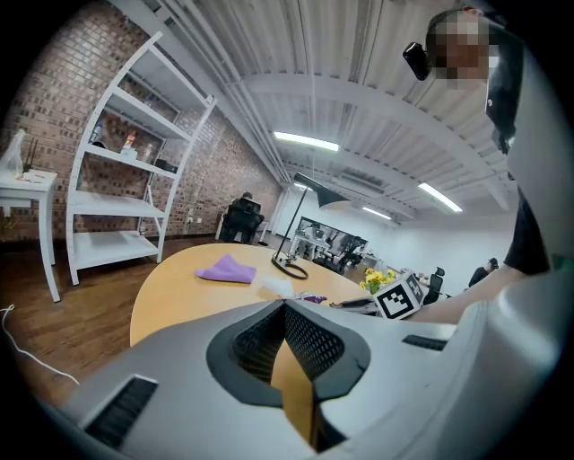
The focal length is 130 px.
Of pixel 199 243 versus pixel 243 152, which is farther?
pixel 243 152

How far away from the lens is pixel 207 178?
2.361 m

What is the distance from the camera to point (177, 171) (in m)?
1.186

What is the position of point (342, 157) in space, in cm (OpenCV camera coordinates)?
(133.0, -179.3, 304.8)

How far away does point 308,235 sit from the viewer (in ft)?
10.144

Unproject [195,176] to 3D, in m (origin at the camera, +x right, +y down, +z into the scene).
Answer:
(-1.649, -0.945, 2.065)

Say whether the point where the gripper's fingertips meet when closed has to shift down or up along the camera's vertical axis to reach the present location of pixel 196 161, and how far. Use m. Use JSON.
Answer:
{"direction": "up", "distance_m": 1.241}

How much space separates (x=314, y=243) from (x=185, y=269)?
2833mm

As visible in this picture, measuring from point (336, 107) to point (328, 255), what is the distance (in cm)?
257.4

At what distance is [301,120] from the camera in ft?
8.121

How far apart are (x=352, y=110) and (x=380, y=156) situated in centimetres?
140.5

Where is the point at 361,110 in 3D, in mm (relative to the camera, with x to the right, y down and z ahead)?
(1185, -1924, 1643)

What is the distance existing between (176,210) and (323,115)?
314.6cm

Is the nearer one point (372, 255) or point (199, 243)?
point (199, 243)

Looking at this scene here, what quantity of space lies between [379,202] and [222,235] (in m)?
5.266

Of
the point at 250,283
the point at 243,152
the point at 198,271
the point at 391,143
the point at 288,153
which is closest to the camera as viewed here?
the point at 198,271

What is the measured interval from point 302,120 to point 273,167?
2.496 metres

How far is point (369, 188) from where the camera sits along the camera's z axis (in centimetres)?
382.4

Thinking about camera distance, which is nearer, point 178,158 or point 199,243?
point 178,158

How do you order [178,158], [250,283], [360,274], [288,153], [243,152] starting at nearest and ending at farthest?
1. [250,283]
2. [178,158]
3. [243,152]
4. [288,153]
5. [360,274]

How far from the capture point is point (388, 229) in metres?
5.868

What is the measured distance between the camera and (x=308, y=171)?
4946 millimetres

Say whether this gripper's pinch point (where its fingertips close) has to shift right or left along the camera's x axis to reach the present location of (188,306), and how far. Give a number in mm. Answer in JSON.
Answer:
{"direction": "left", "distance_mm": 224}

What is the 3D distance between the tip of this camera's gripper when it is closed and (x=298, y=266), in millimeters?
655

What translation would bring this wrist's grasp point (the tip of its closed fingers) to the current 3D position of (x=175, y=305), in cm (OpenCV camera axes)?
(-24.5, 10.6, 10.8)

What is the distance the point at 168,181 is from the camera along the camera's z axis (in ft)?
5.287

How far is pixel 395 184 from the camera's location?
2.852 m
